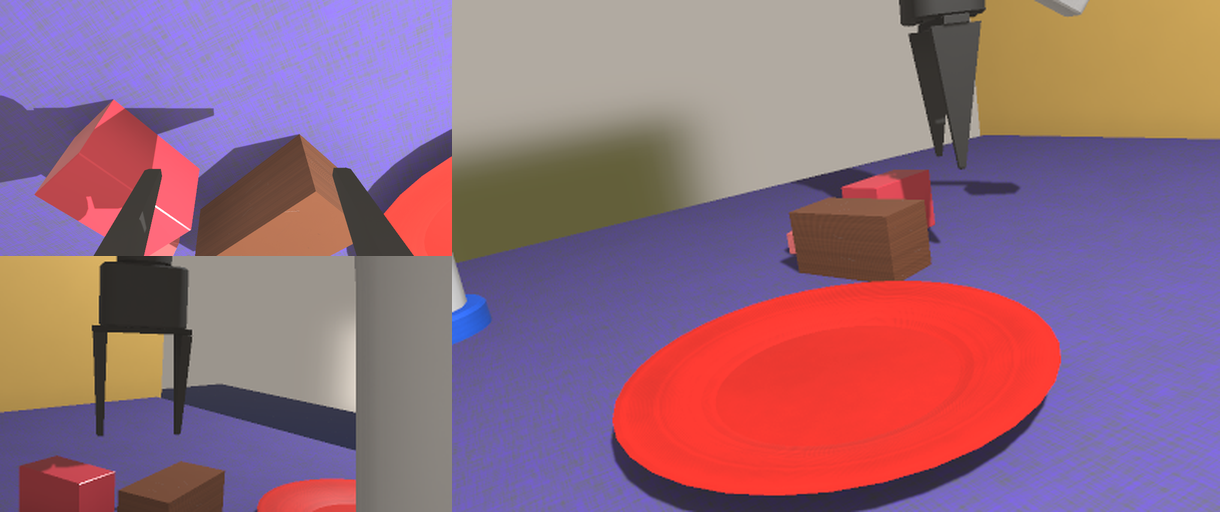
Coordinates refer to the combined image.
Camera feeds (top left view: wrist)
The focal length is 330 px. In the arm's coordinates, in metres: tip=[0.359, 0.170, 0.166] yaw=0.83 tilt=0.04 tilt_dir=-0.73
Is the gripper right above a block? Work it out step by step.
Block: at (278, 209)
Going straight down, the gripper lands at: (243, 93)
Offset right in the image ~ 0.019 m
Offset up in the image ~ -0.049 m
Image right, in the arm's axes = (cos(yaw), sin(yaw)) = (cos(0.83), sin(0.83)) = (0.675, 0.738)
Image up, in the arm's axes = (-sin(yaw), cos(yaw)) = (-0.738, 0.675)
Move = offset right * image right + offset up * image up = 0.019 * (0.675, 0.738) + (-0.049) * (-0.738, 0.675) = (0.049, -0.019) m
New position = tip + move = (0.359, 0.170) + (0.049, -0.019) = (0.408, 0.151) m
Length of the move = sqrt(0.049**2 + (-0.019)**2) = 0.053 m
Lined up (within 0.02 m)? 0.053 >= 0.02, so no
